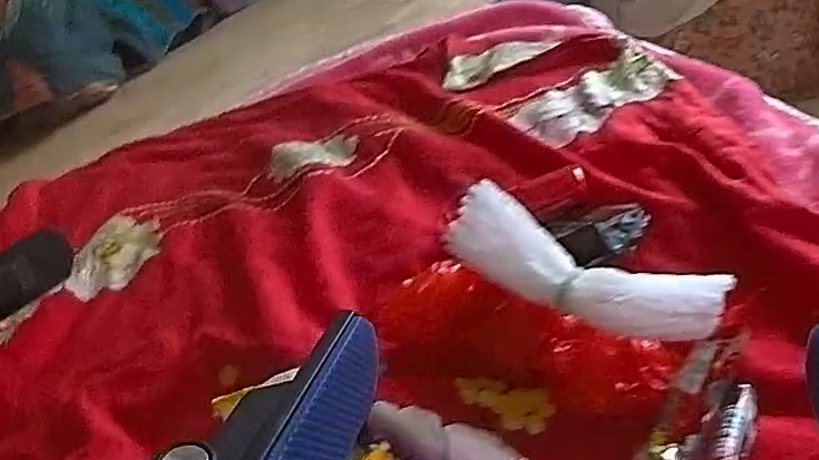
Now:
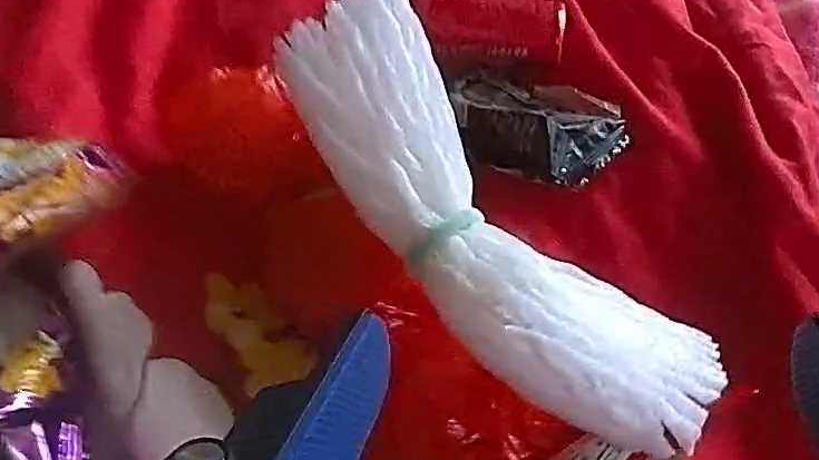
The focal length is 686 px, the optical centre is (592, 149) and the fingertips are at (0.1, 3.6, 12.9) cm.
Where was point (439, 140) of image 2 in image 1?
[547, 244]
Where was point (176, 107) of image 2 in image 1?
[393, 306]
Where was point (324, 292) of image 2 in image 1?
[518, 353]
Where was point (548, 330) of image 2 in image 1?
[642, 296]
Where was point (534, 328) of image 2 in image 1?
[634, 298]
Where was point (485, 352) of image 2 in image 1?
[617, 325]
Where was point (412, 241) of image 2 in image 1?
[555, 293]
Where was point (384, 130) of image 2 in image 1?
[518, 249]
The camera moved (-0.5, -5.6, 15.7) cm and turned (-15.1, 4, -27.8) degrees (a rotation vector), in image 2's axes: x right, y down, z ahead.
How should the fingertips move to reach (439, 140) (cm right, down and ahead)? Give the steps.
Same point in image 1: (547, 244)
Lens distortion: small
With the camera's turn undone = (547, 244) rotated by (15.1, -4, 27.8) degrees = (504, 25)
Shift in y = 25 − 140 = -115 px
Pixels from centre = 25 − 149 = -124 px
Depth = (focal length × move down − pixels from centre × move ahead) / shift = (686 × (-5.6) − (-124) × 15.7) / (-115) = (-3841.6 − (-1946.8)) / (-115) = -1894.8 / (-115) = 16.5 cm
Right of the camera = (x − centre x) × depth / focal length = (439 − 592) × 16.5 / 686 = -3.7 cm
Down from the camera = (y − centre y) × depth / focal length = (140 − 149) × 16.5 / 686 = -0.2 cm
Offset = (right, down, depth) − fingertips = (-3.7, -0.2, 16.5) − (0.1, 3.6, 12.9) = (-3.8, -3.8, 3.6) cm
Would closing now pinch that exact spot? no
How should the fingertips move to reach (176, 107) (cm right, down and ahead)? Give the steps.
Same point in image 1: (393, 306)
Lens distortion: too large to triangulate
Depth ≈ 18.4 cm
Right of the camera ≈ -12.9 cm
Down from the camera ≈ -1.3 cm
Offset = (right, down, depth) − fingertips = (-12.9, -1.3, 18.4) − (0.1, 3.6, 12.9) = (-13.0, -4.9, 5.5) cm
Would closing now pinch that exact spot? no
